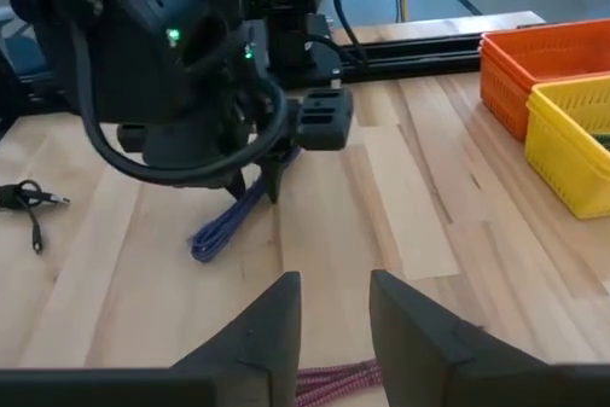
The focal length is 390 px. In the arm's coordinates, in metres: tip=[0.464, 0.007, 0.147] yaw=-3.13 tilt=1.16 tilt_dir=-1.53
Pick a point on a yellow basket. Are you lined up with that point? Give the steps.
Yellow basket: pixel (606, 182)
Where the gripper would land if it went straight down: below the image
Error right in the image ≈ 0.205 m
Error up in the image ≈ 0.155 m
Image right, in the arm's axes = (cos(yaw), sin(yaw)) = (cos(-3.13), sin(-3.13)) = (-1.000, -0.012)
Image up, in the arm's axes = (-sin(yaw), cos(yaw)) = (0.012, -1.000)
Move = error right × image right + error up × image up = 0.205 × (-1.000, -0.012) + 0.155 × (0.012, -1.000) = (-0.203, -0.157) m
Goal = tip + move = (0.464, 0.007) + (-0.203, -0.157) = (0.261, -0.150) m
Distance to move = √((-0.203)² + (-0.157)²) = 0.257 m
Lined up (within 0.02 m)? 0.257 ≥ 0.02, so no
